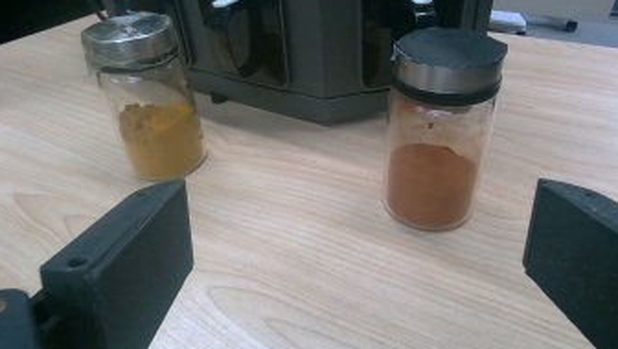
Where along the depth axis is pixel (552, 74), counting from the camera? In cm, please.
I'd say 44.1cm.
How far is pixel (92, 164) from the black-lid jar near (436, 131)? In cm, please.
Looks like 28.6cm.
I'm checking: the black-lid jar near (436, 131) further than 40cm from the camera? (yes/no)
no
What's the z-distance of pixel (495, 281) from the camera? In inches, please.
Approximately 9.0in.
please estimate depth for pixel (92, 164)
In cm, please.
It's about 34.8cm away.
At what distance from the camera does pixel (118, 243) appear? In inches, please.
2.7in.
